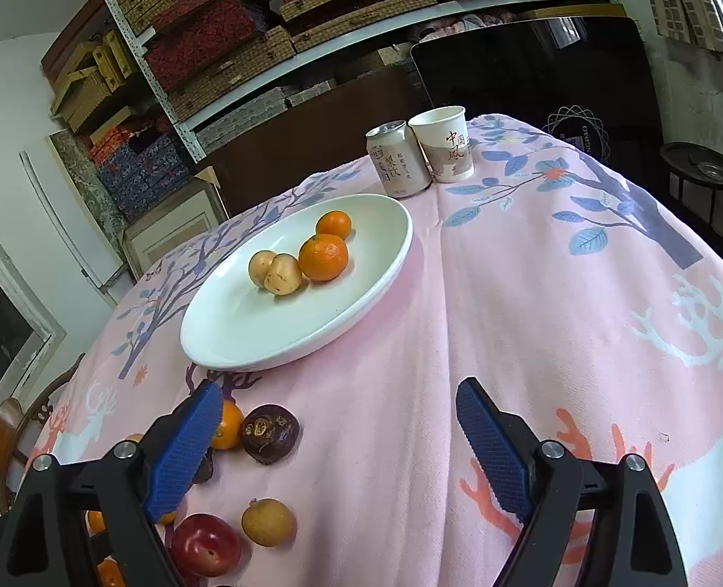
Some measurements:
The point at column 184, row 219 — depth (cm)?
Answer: Roughly 121.1 cm from the viewpoint.
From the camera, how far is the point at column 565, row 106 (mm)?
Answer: The depth is 837 mm.
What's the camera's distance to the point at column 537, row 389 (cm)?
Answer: Somewhere near 15.3 cm.
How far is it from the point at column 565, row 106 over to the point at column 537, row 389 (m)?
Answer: Somewhere around 1.156 m.
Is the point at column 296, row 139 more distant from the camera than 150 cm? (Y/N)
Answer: N.
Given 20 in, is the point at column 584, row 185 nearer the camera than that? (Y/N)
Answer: Y.
